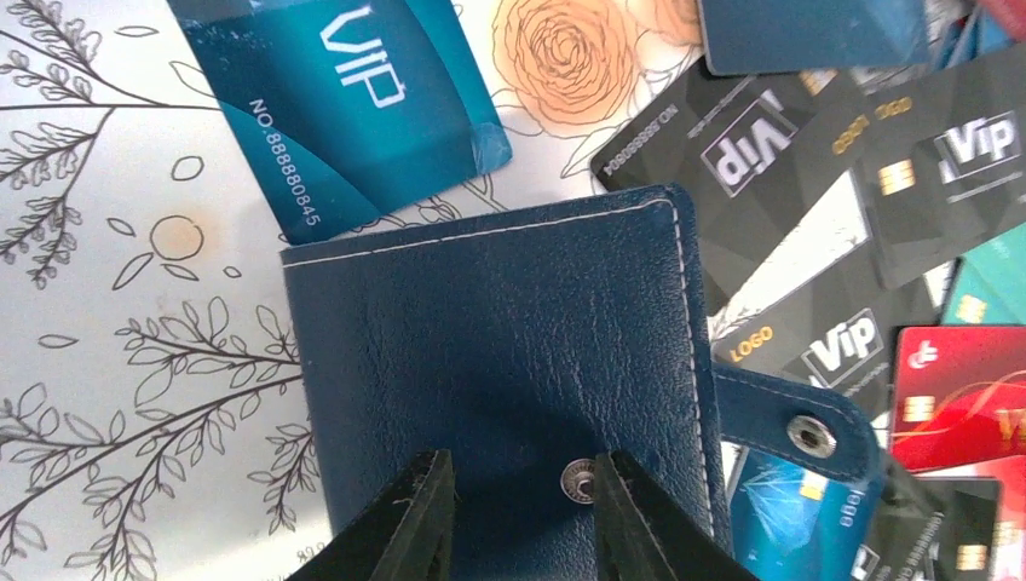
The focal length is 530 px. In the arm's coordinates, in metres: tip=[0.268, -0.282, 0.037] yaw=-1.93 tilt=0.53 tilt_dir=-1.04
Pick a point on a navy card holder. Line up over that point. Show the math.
Navy card holder: at (503, 338)
Going straight down, the gripper lands at: (522, 475)
Gap right in the picture ≈ -0.003 m
Gap up in the picture ≈ 0.026 m
Picture right, in the arm's axes = (cos(yaw), sin(yaw)) = (cos(-1.93), sin(-1.93)) = (-0.352, -0.936)
Picture up, in the arm's axes = (-sin(yaw), cos(yaw)) = (0.936, -0.352)
Move = gap right × picture right + gap up × picture up = -0.003 × (-0.352, -0.936) + 0.026 × (0.936, -0.352) = (0.025, -0.006) m
New position = tip + move = (0.268, -0.282) + (0.025, -0.006) = (0.293, -0.288) m
Length of the move = √(0.025² + (-0.006)²) = 0.026 m
Already lined up (within 0.02 m)? 0.026 ≥ 0.02, so no
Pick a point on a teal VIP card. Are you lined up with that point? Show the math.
Teal VIP card: at (347, 84)
Going straight down, the gripper lands at: (522, 475)
Gap right in the picture ≈ -0.028 m
Gap up in the picture ≈ 0.078 m
Picture right, in the arm's axes = (cos(yaw), sin(yaw)) = (cos(-1.93), sin(-1.93)) = (-0.352, -0.936)
Picture up, in the arm's axes = (-sin(yaw), cos(yaw)) = (0.936, -0.352)
Move = gap right × picture right + gap up × picture up = -0.028 × (-0.352, -0.936) + 0.078 × (0.936, -0.352) = (0.083, -0.001) m
New position = tip + move = (0.268, -0.282) + (0.083, -0.001) = (0.351, -0.283) m
Length of the move = √(0.083² + (-0.001)²) = 0.083 m
Lined up (within 0.02 m)? 0.083 ≥ 0.02, so no
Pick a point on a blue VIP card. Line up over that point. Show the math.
Blue VIP card: at (800, 515)
Going straight down, the gripper lands at: (522, 475)
Gap right in the picture ≈ 0.098 m
Gap up in the picture ≈ -0.036 m
Picture right, in the arm's axes = (cos(yaw), sin(yaw)) = (cos(-1.93), sin(-1.93)) = (-0.352, -0.936)
Picture up, in the arm's axes = (-sin(yaw), cos(yaw)) = (0.936, -0.352)
Move = gap right × picture right + gap up × picture up = 0.098 × (-0.352, -0.936) + (-0.036) × (0.936, -0.352) = (-0.068, -0.079) m
New position = tip + move = (0.268, -0.282) + (-0.068, -0.079) = (0.200, -0.361) m
Length of the move = √((-0.068)² + (-0.079)²) = 0.104 m
Already lined up (within 0.02 m)? 0.104 ≥ 0.02, so no
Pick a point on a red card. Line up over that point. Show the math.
Red card: at (960, 363)
Going straight down, the gripper lands at: (522, 475)
Gap right in the picture ≈ 0.166 m
Gap up in the picture ≈ 0.005 m
Picture right, in the arm's axes = (cos(yaw), sin(yaw)) = (cos(-1.93), sin(-1.93)) = (-0.352, -0.936)
Picture up, in the arm's axes = (-sin(yaw), cos(yaw)) = (0.936, -0.352)
Move = gap right × picture right + gap up × picture up = 0.166 × (-0.352, -0.936) + 0.005 × (0.936, -0.352) = (-0.054, -0.157) m
New position = tip + move = (0.268, -0.282) + (-0.054, -0.157) = (0.214, -0.439) m
Length of the move = √((-0.054)² + (-0.157)²) = 0.166 m
Already lined up (within 0.02 m)? 0.166 ≥ 0.02, so no
